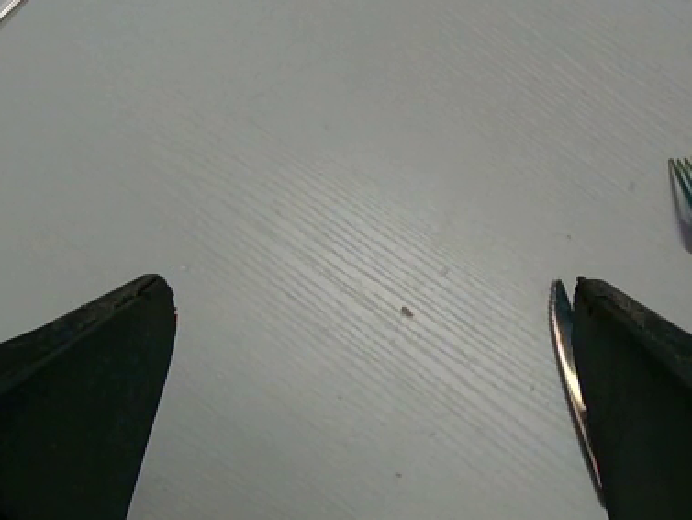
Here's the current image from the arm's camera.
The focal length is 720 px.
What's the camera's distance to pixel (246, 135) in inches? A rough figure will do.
15 inches.

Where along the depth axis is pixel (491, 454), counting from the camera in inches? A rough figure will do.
14 inches.

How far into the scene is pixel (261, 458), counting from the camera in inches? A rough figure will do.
14 inches.

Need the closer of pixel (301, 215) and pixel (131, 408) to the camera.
Pixel (131, 408).

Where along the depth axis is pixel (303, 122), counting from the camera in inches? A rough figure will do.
15 inches.

